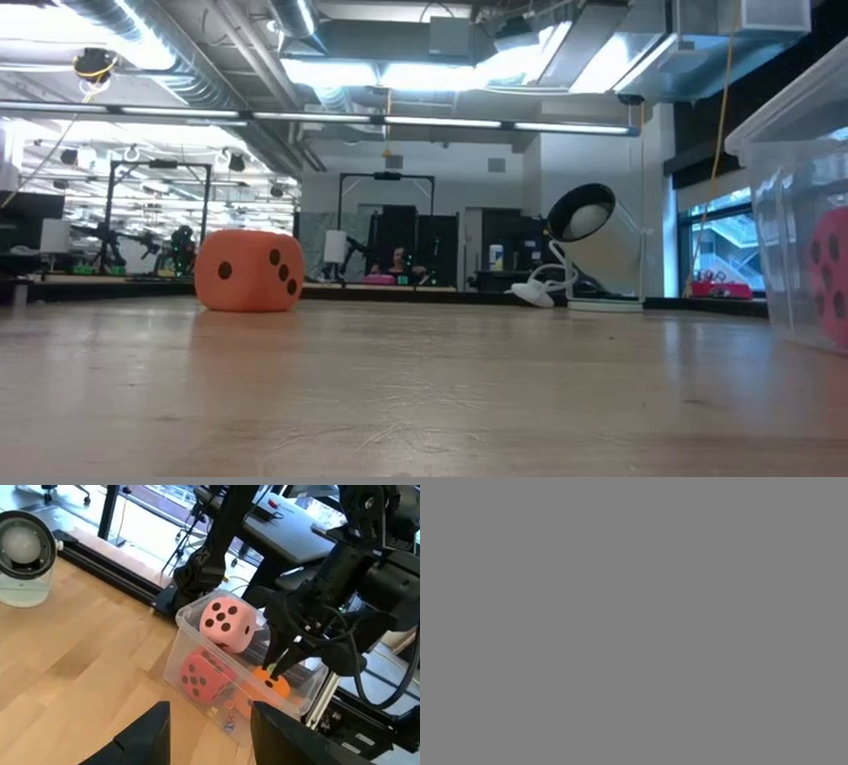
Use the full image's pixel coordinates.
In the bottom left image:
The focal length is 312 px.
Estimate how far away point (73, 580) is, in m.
0.72
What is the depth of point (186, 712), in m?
0.58
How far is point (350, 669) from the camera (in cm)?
42.1
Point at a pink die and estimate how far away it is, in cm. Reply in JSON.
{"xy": [227, 621], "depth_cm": 54.7}
